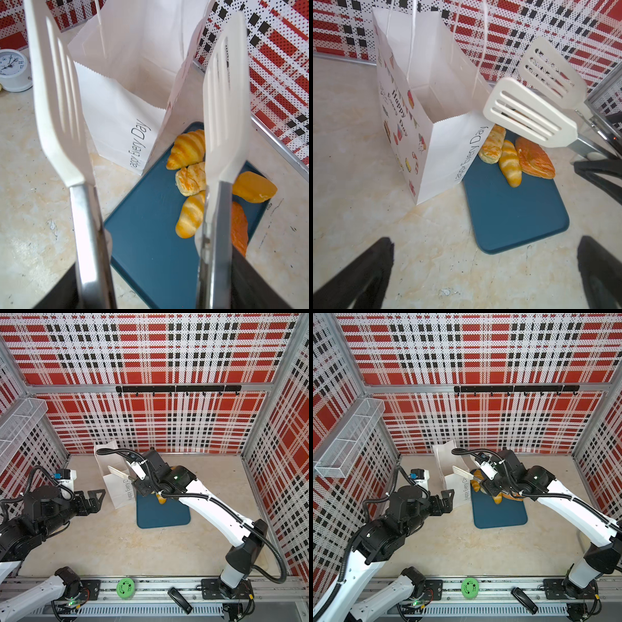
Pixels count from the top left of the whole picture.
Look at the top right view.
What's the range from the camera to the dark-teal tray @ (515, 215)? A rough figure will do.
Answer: 0.47 m
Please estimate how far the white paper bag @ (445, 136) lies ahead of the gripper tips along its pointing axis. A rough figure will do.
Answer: 0.16 m
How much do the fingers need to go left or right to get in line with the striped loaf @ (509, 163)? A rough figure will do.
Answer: right by 0.07 m
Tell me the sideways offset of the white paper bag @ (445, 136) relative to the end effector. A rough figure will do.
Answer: left by 0.05 m
